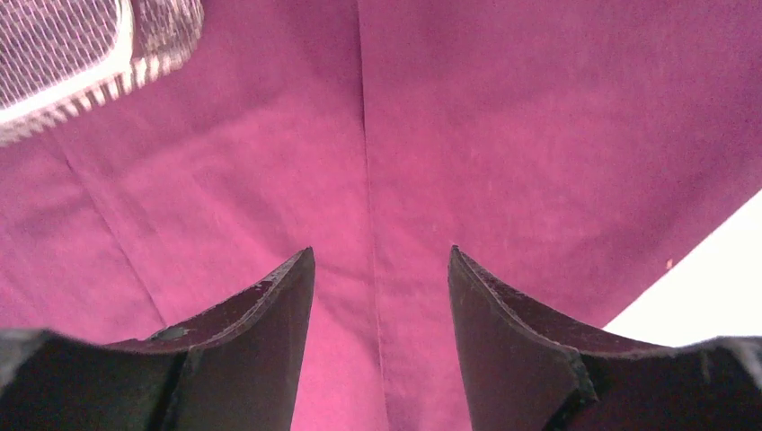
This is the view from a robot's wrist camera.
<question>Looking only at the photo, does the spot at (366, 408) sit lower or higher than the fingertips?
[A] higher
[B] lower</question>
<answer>[B] lower</answer>
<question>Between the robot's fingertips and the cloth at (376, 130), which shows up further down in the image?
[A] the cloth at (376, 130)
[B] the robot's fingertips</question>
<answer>[B] the robot's fingertips</answer>
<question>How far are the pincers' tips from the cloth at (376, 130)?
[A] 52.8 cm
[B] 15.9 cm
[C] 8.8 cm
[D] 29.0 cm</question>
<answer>[C] 8.8 cm</answer>
